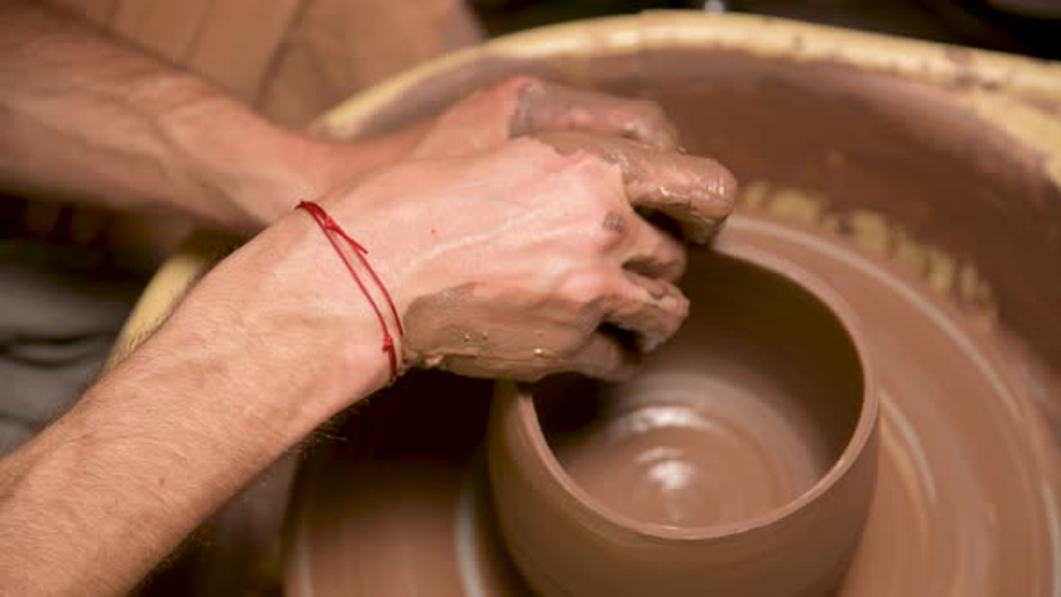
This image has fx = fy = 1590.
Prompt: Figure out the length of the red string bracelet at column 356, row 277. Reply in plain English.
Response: I'd say 6.2 cm.

